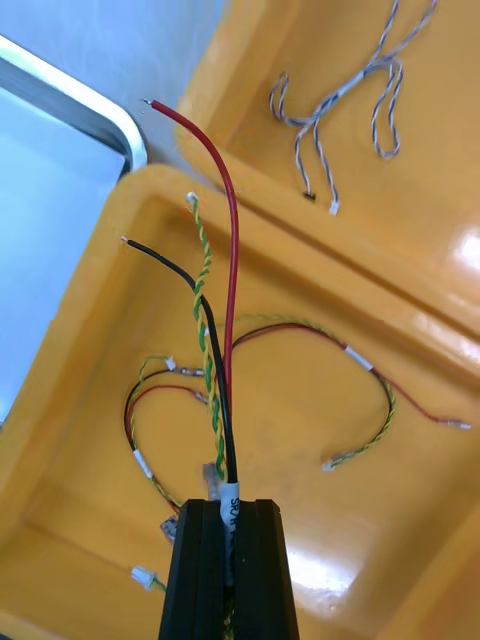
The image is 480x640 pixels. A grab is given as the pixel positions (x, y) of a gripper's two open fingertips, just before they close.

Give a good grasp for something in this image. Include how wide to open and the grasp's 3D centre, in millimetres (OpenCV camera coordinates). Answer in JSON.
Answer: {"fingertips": [[194, 182], [243, 154]], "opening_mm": 27, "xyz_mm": [-6, -72, 188]}

